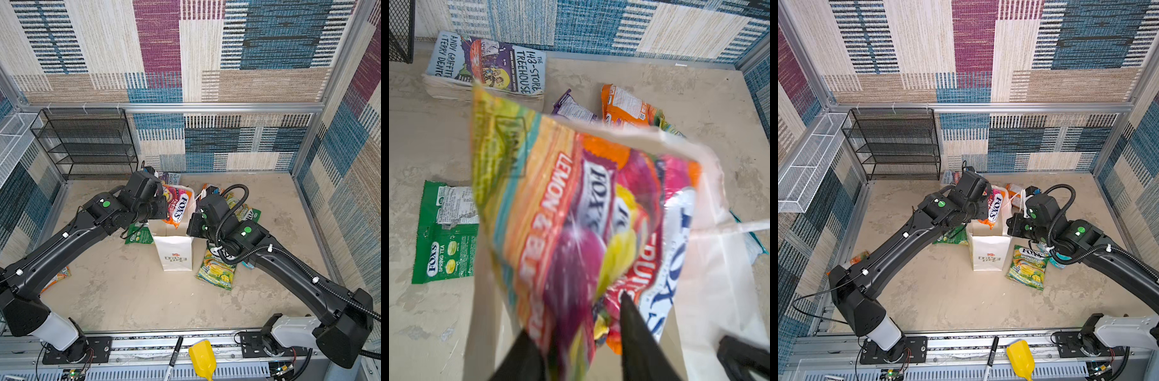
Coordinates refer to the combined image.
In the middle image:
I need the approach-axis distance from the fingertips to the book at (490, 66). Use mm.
387
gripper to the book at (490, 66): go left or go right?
left
